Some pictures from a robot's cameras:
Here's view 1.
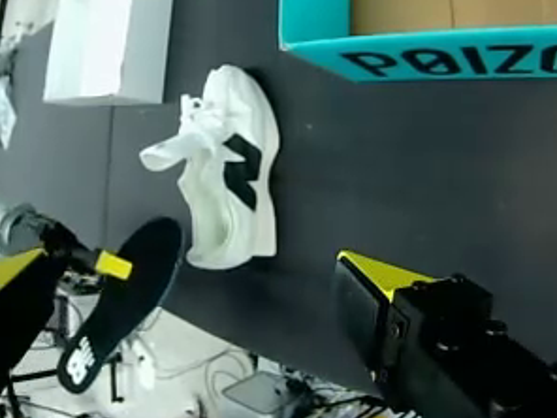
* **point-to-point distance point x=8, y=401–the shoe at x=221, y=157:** 206.2 cm
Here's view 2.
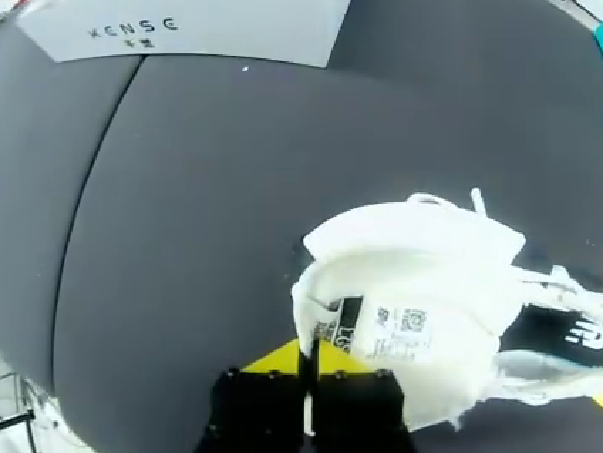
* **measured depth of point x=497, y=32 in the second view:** 22.3 cm
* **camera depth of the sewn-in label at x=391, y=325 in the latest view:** 13.2 cm
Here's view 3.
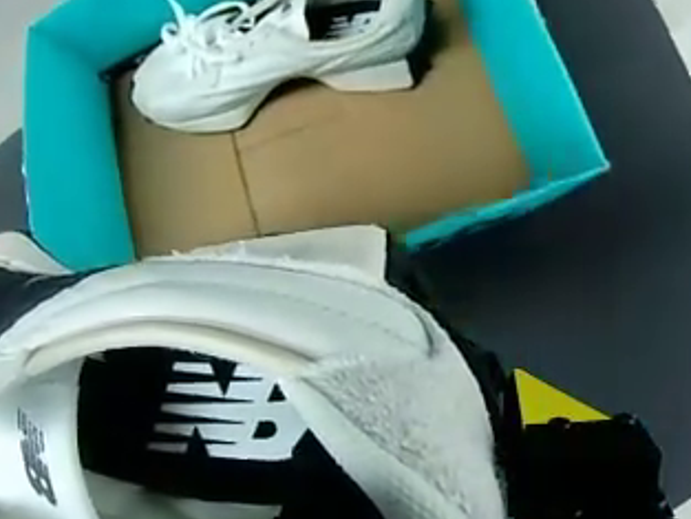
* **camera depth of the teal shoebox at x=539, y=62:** 28.2 cm
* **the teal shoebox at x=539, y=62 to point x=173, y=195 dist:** 35.5 cm
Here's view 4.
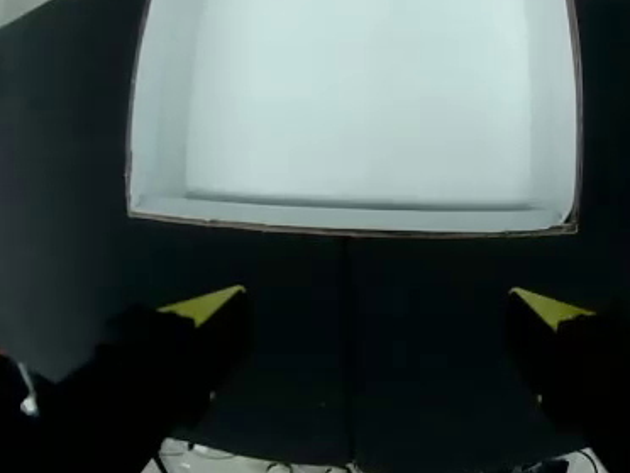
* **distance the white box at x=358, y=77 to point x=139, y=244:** 32.4 cm
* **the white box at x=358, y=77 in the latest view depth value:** 32.3 cm
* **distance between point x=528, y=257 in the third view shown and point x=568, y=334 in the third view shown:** 8.5 cm
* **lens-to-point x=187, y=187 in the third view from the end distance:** 20.8 cm
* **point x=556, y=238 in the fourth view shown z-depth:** 32.1 cm
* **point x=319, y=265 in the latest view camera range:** 37.1 cm
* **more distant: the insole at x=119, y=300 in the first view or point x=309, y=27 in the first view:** the insole at x=119, y=300 in the first view
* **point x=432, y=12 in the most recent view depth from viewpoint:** 29.5 cm
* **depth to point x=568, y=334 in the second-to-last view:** 40.0 cm
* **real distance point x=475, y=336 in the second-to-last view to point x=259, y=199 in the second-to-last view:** 23.6 cm
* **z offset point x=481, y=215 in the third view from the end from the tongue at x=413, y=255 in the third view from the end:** 6.2 cm
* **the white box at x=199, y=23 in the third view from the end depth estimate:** 18.9 cm
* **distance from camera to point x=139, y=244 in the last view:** 40.9 cm
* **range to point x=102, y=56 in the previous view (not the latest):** 41.2 cm
